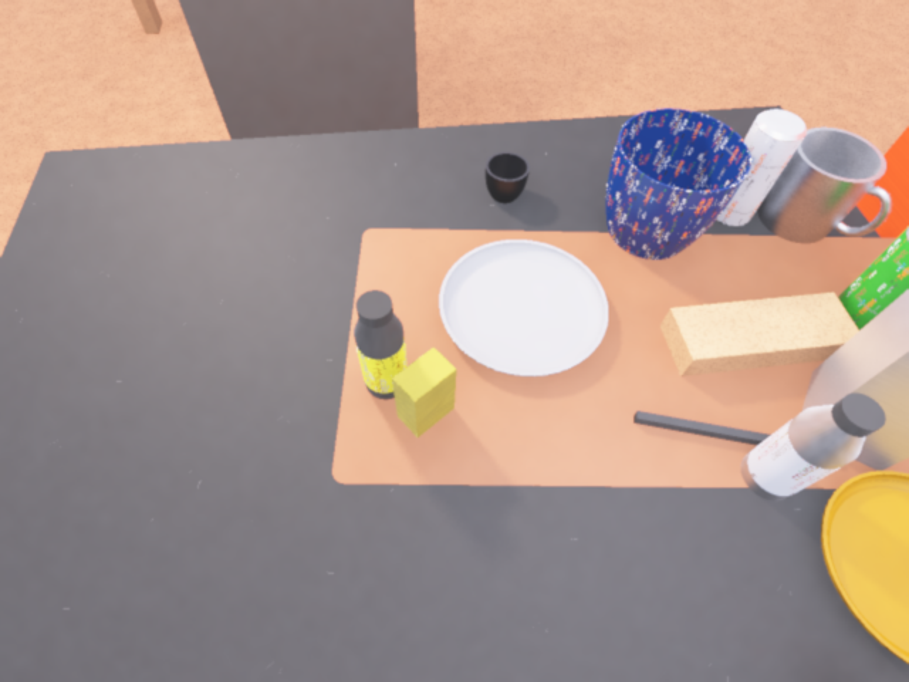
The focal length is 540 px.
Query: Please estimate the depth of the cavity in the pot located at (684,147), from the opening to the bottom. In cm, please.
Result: 12.0
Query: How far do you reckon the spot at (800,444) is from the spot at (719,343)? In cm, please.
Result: 14.4
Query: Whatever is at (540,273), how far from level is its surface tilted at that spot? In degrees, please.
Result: 0
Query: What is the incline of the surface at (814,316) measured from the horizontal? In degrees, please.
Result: 0
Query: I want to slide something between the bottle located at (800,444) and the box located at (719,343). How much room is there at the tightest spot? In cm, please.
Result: 8.8
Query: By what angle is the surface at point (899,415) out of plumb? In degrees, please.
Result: 0
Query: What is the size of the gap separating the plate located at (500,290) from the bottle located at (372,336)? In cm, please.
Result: 5.6
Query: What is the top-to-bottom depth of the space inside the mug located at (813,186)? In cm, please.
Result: 9.3
